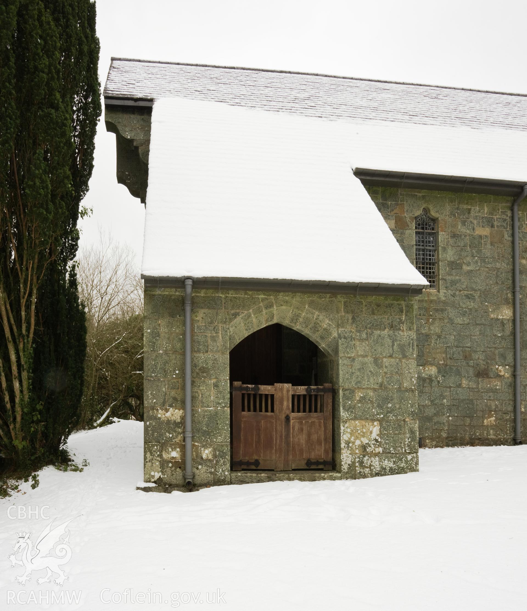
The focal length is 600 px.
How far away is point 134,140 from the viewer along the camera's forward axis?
10547mm

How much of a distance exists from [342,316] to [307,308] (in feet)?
1.50

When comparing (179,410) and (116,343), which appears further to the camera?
(116,343)

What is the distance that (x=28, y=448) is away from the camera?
754cm

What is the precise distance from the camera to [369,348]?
25.4 feet

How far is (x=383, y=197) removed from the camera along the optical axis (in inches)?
393

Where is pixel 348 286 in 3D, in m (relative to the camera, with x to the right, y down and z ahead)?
(1.06, -0.24, 7.46)

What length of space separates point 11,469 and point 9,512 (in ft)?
4.75

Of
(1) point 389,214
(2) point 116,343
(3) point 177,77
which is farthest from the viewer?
(2) point 116,343

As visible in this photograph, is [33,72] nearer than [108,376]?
Yes

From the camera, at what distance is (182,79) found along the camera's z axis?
12.3 m

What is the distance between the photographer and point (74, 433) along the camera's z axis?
535 inches

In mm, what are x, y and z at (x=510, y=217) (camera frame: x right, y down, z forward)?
(4259, -1516, 10289)

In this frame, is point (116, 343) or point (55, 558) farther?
point (116, 343)

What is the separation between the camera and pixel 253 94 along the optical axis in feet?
39.7

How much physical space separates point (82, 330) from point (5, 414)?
1811 millimetres

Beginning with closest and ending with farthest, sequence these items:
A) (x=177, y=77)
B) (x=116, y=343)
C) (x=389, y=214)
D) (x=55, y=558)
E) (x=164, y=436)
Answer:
(x=55, y=558) → (x=164, y=436) → (x=389, y=214) → (x=177, y=77) → (x=116, y=343)

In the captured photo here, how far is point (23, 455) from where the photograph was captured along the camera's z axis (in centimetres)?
750

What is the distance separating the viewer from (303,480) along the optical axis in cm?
738

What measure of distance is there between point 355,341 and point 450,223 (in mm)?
3562

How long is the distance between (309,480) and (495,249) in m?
5.37

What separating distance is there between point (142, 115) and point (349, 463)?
7.02 m

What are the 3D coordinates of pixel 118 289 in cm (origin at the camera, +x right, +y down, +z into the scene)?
(-508, -56, 2092)
